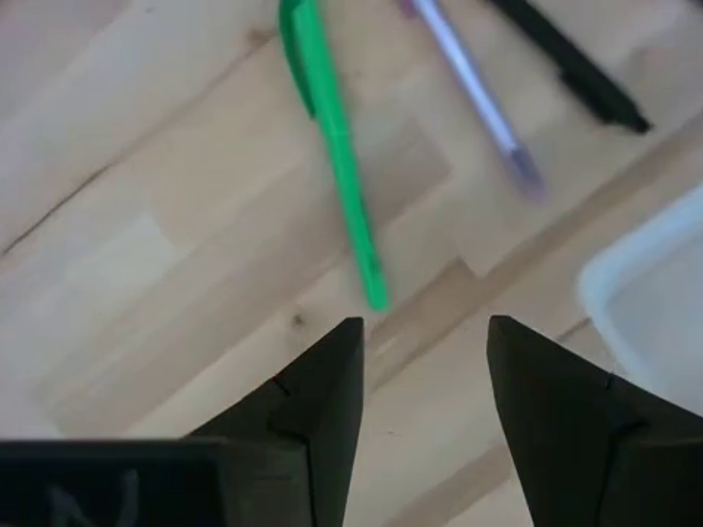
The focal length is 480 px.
Prompt: If this photo were printed on clear film and viewed from the back, would the green pen at (308, 50) be on the right or left of the black pen at (590, 85)?
1: right
2: left
Response: 1

Prompt: If the black pen at (590, 85) were in the middle of the frame, which direction, left or right, would the camera turn to put the green pen at (308, 50) there instead?
1: right
2: left
Response: 2

